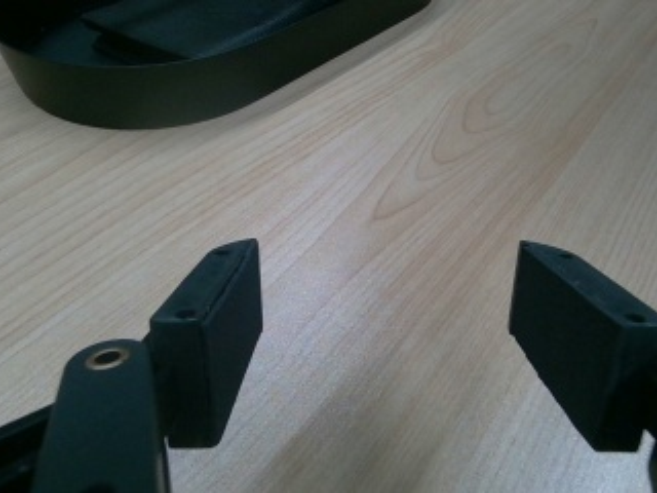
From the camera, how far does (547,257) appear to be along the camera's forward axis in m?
0.09

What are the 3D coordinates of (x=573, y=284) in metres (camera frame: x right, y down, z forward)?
(0.043, 0.007, 0.076)

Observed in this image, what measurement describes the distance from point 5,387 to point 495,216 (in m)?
0.18

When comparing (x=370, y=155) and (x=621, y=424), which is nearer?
(x=621, y=424)

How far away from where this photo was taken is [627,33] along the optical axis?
285mm

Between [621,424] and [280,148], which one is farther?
[280,148]

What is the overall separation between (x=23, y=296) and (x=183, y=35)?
0.479 ft

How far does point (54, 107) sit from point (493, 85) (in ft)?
0.73

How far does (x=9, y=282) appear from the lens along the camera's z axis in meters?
0.15

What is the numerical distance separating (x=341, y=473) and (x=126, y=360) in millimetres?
74

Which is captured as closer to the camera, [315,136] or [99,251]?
[99,251]

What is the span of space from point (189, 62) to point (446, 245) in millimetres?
133

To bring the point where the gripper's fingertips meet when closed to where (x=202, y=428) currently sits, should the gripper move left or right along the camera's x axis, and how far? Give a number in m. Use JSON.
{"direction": "left", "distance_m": 0.034}

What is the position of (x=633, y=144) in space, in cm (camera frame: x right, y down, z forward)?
(14.8, -4.9, 20.9)

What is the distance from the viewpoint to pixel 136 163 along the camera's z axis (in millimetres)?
195

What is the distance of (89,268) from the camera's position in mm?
159

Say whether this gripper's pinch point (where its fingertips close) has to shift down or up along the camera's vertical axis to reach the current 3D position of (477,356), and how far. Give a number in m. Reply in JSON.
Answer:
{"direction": "down", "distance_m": 0.027}

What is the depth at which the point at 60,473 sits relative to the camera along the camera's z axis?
0.157 feet

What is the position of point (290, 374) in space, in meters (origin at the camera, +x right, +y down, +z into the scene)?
(-0.011, 0.039, 0.135)

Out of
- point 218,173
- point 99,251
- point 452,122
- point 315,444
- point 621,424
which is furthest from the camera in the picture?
point 452,122

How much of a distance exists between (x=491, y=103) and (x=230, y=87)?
13.2 cm

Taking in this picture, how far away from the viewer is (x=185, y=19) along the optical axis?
0.24 metres

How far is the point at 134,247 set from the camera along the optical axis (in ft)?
0.54

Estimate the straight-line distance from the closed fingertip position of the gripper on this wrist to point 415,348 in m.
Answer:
0.04

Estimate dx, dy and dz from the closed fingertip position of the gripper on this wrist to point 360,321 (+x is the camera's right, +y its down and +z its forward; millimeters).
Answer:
(-3, 17, 33)

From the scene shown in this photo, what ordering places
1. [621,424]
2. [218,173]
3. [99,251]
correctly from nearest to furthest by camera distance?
1. [621,424]
2. [99,251]
3. [218,173]

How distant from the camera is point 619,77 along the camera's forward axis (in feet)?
0.82
